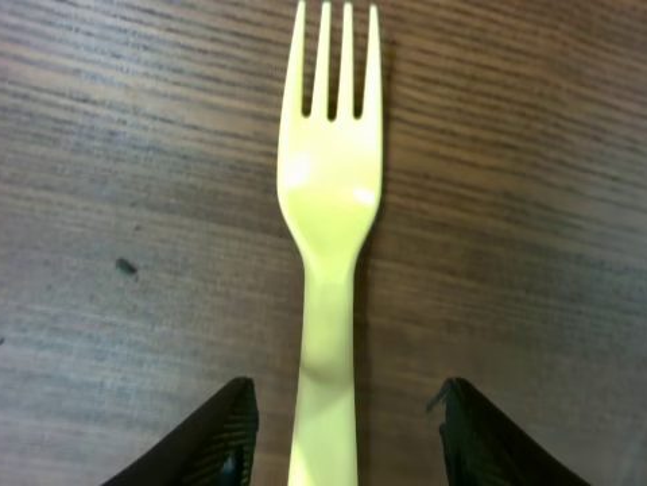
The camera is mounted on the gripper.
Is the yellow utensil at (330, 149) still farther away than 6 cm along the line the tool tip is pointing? nope
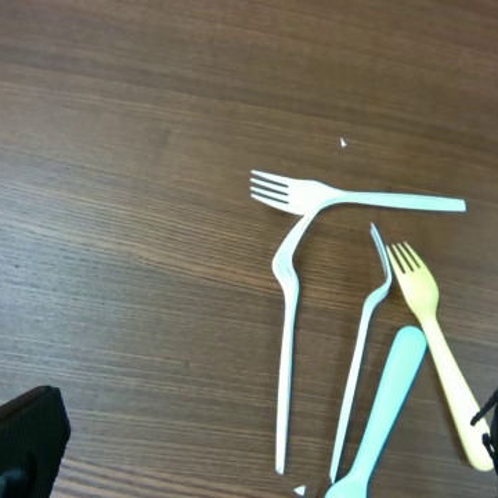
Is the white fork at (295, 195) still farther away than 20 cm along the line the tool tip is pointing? yep
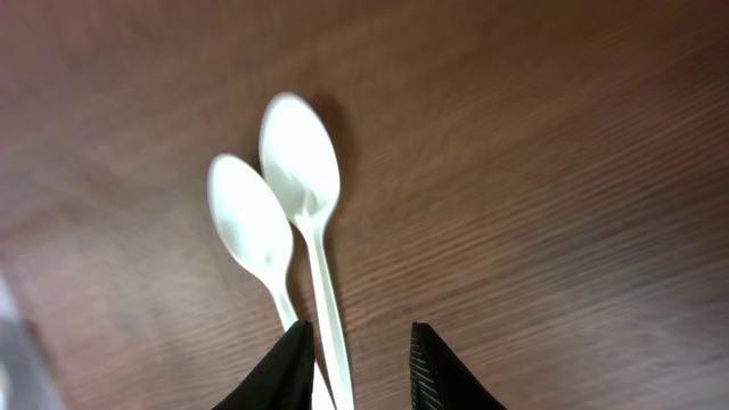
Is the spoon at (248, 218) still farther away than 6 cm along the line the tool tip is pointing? yep
